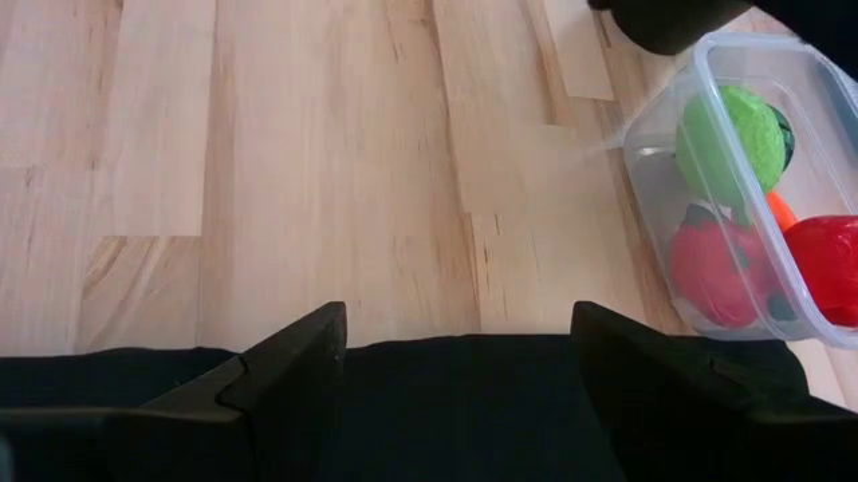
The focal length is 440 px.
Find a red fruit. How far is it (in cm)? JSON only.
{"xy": [707, 276], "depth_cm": 23.8}
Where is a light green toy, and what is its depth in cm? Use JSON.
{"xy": [701, 146], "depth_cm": 22.8}
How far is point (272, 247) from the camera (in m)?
0.22
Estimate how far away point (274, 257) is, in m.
0.22
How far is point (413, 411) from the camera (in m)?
0.20
